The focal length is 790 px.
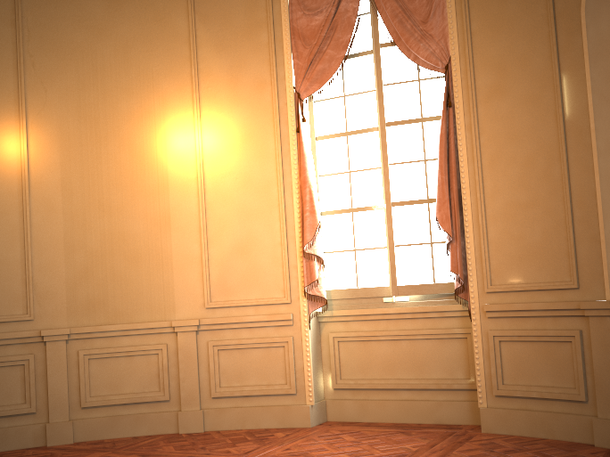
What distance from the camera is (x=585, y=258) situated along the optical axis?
496 centimetres

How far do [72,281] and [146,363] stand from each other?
875mm

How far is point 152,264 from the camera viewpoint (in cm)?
636

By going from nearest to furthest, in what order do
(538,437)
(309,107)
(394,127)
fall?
(538,437) → (394,127) → (309,107)

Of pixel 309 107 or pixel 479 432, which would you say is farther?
pixel 309 107

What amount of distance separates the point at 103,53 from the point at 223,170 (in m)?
1.37

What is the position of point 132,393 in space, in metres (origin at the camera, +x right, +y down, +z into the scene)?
(-1.37, 1.31, 6.26)

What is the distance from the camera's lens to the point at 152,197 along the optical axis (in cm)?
640

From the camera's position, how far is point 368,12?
20.8ft

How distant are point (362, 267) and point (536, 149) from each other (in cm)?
171

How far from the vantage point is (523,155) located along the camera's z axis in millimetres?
5323

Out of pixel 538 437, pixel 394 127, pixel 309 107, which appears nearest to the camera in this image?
pixel 538 437

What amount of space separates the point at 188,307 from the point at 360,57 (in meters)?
2.44

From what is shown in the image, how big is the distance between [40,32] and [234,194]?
202 centimetres

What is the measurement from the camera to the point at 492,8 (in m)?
5.50

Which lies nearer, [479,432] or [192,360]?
[479,432]

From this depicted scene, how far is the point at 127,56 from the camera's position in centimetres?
647

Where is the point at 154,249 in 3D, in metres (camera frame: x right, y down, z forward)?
(-1.21, 0.17, 6.37)

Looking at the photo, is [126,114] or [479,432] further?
[126,114]

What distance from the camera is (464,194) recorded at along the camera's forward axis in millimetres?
5632

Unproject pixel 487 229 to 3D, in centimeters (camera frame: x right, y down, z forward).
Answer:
(127, 1, 552)

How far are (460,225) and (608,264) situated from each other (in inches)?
47.0

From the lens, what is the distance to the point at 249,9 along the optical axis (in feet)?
21.2
